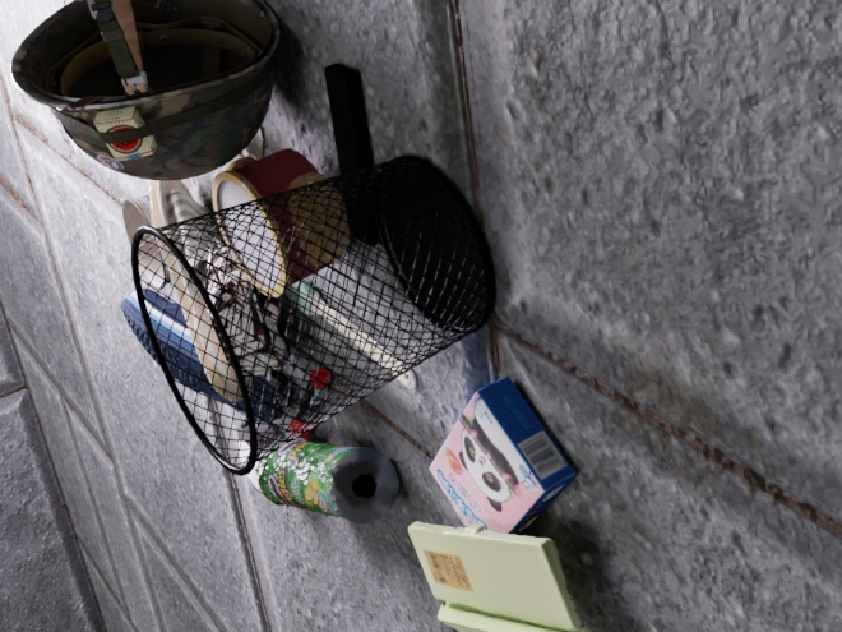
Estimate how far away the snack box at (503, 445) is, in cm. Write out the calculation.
Edge pixels: (471, 395), (549, 505)
Actual size ~ 10.3 cm
Apparent size = sqrt((549 - 471)**2 + (505 - 395)**2) = 135 px
Focal length ~ 1170 px
Distance = focal length * actual size / apparent size = 1170 * 10.3 / 135 = 89.3 cm
